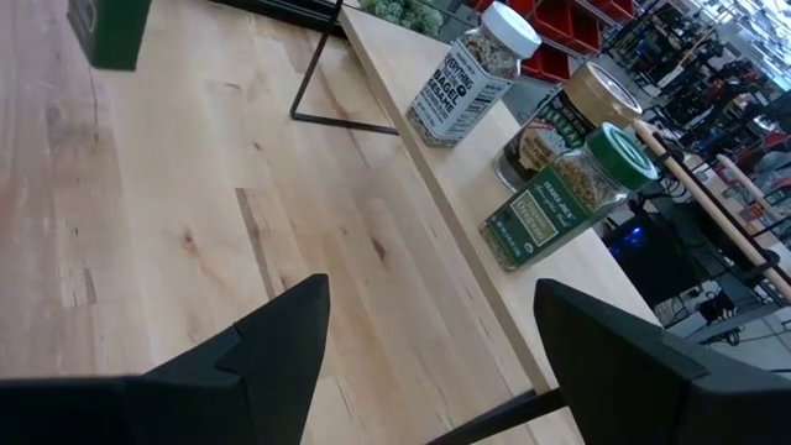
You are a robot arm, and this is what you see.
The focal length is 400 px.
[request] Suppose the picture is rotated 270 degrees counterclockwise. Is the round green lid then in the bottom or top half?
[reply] bottom
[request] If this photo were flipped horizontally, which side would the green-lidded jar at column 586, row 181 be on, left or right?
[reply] left
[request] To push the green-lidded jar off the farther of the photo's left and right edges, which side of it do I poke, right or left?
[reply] right
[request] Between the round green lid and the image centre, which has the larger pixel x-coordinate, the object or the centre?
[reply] the object
